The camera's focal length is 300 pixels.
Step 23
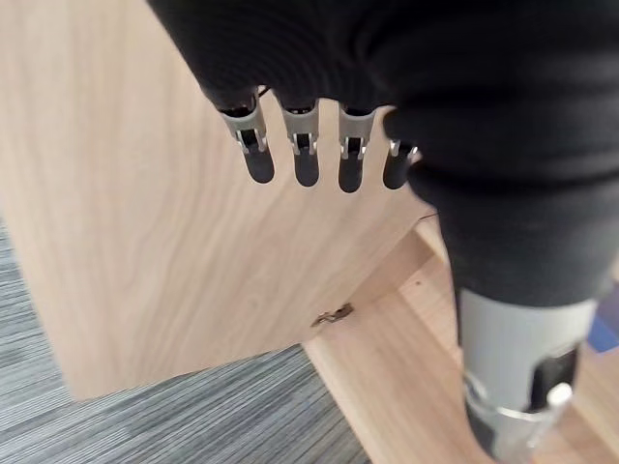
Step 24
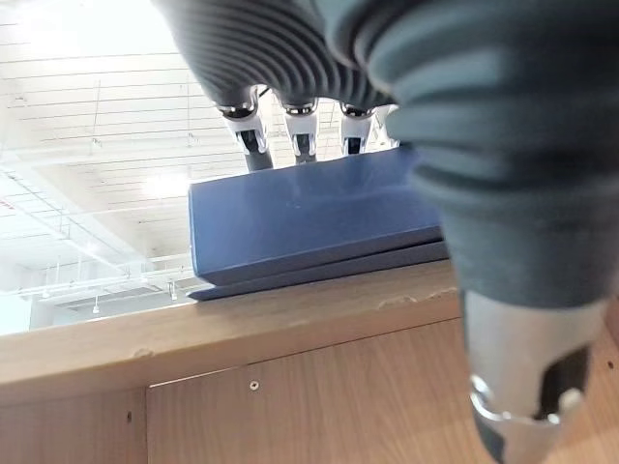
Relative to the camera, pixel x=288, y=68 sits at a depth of 3.7 inches.
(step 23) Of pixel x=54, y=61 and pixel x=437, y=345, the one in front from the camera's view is pixel x=54, y=61.
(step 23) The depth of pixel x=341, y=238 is 16.5 inches.
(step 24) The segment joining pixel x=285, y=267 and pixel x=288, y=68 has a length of 3.5 inches.
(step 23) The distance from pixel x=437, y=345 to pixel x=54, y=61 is 27.1 inches.
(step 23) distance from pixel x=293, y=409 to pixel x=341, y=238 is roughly 14.9 inches
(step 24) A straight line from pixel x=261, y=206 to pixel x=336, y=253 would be 1.8 inches long.
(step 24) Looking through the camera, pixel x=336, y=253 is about 5.8 inches away.
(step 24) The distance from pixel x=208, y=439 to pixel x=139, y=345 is 10.4 inches.
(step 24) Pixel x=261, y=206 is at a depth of 6.1 inches.
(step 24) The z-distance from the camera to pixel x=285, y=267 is 6.0 inches.
